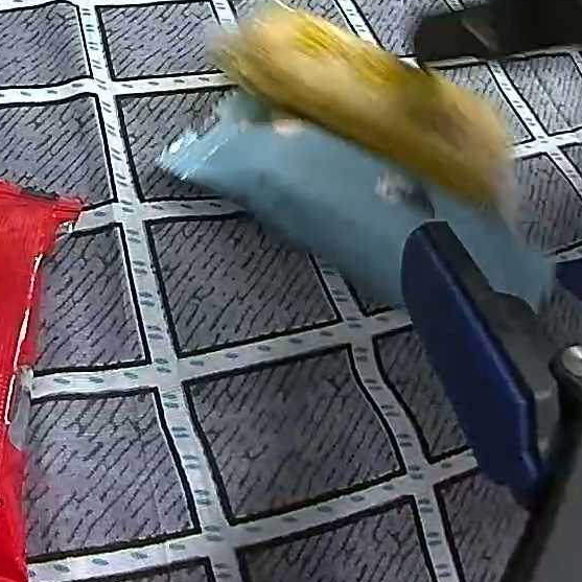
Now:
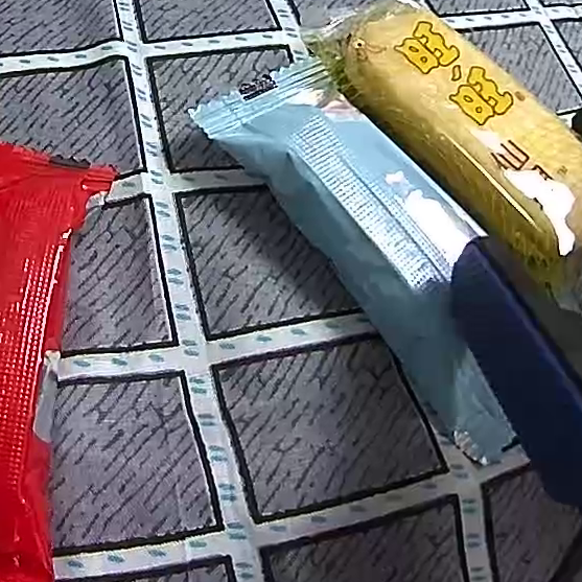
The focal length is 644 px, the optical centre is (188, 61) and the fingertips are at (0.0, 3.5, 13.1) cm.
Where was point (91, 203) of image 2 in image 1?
[62, 231]
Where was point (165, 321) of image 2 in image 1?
[137, 341]
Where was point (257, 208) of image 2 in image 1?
[222, 235]
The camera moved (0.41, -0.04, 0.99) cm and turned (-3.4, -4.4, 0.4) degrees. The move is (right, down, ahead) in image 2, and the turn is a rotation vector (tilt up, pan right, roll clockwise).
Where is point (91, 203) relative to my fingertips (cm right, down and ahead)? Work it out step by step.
Same point in image 1: (62, 231)
Lens distortion: too large to triangulate
Depth by eye ≈ 12.5 cm
Right of the camera = (x − centre x) × depth / focal length = (91 − 188) × 12.5 / 644 = -1.9 cm
Down from the camera = (y − centre y) × depth / focal length = (203 − 61) × 12.5 / 644 = 2.8 cm
Offset = (right, down, depth) − fingertips = (-1.9, 2.8, 12.5) − (0.0, 3.5, 13.1) = (-1.9, -0.7, -0.6) cm
Between the fingers? yes
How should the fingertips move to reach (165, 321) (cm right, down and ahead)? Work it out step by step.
Same point in image 1: (137, 341)
Lens distortion: too large to triangulate
Depth by eye ≈ 11.8 cm
Right of the camera ≈ -0.5 cm
Down from the camera ≈ 5.1 cm
Offset = (right, down, depth) − fingertips = (-0.5, 5.1, 11.8) − (0.0, 3.5, 13.1) = (-0.5, 1.6, -1.3) cm
Between the fingers? maybe
